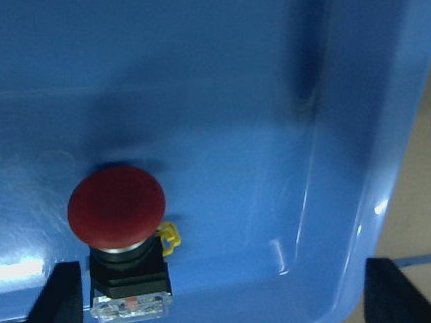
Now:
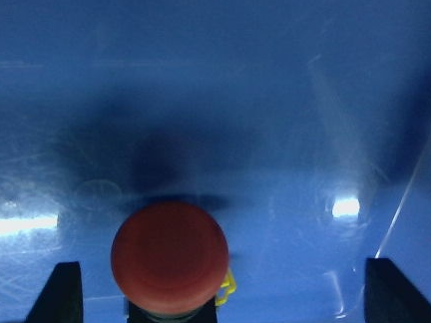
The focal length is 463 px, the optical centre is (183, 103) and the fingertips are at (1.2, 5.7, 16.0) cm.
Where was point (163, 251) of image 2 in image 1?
[110, 202]
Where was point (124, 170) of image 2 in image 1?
[75, 140]
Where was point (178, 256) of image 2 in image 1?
[123, 205]
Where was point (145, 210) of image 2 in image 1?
[96, 174]
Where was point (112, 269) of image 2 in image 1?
[69, 221]
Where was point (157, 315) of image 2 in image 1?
[109, 258]
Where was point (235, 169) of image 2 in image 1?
[168, 131]
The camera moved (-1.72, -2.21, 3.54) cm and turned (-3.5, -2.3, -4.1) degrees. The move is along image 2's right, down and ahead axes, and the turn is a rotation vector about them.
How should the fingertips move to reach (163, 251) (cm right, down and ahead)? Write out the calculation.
Same point in image 1: (110, 202)
Lens distortion: small
With the camera's turn undone = (110, 202) rotated by (3.5, 2.3, 4.1) degrees = (124, 168)
Parallax in y = 168 - 251 = -83 px
Pixels from centre = 168 - 103 = 65 px
Depth = (focal length × move down - pixels from centre × move ahead) / parallax = (463 × (-2.21) - 65 × 3.54) / (-83) = (-1023.23 - 230.1) / (-83) = -1253.33 / (-83) = 15.1 cm
Right of the camera = (x - centre x) × depth / focal length = (163 - 183) × 15.1 / 463 = -0.7 cm
Down from the camera = (y - centre y) × depth / focal length = (251 - 103) × 15.1 / 463 = 4.8 cm
From the fingertips = (right, down, depth) - fingertips = (-0.7, 4.8, 15.1) - (1.2, 5.7, 16.0) = (-1.9, -0.9, -0.9) cm
Between the fingers? maybe
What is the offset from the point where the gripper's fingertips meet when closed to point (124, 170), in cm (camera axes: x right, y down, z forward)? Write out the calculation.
Same point in image 1: (75, 140)
Lens distortion: small
With the camera's turn undone = (75, 140) rotated by (3.5, 2.3, 4.1) degrees = (93, 104)
Parallax in y = 104 - 170 = -66 px
Pixels from centre = 104 - 103 = 1 px
Depth = (focal length × move down - pixels from centre × move ahead) / parallax = (463 × (-2.21) - 1 × 3.54) / (-66) = (-1023.23 - 3.54) / (-66) = -1026.77 / (-66) = 15.6 cm
Right of the camera = (x - centre x) × depth / focal length = (124 - 183) × 15.6 / 463 = -2.0 cm
Down from the camera = (y - centre y) × depth / focal length = (170 - 103) × 15.6 / 463 = 2.3 cm
From the fingertips = (right, down, depth) - fingertips = (-2.0, 2.3, 15.6) - (1.2, 5.7, 16.0) = (-3.2, -3.4, -0.4) cm
Between the fingers? no
